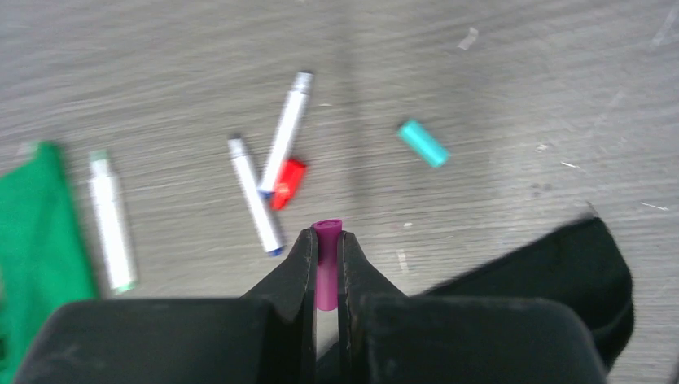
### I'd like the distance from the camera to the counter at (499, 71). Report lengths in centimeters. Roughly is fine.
20

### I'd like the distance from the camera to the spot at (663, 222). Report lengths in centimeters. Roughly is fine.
19

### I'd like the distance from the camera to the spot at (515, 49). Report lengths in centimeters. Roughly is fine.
19

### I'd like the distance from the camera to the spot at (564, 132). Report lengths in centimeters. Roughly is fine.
19

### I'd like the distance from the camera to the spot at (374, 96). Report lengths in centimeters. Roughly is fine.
21

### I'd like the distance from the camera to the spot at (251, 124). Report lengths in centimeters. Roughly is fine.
23

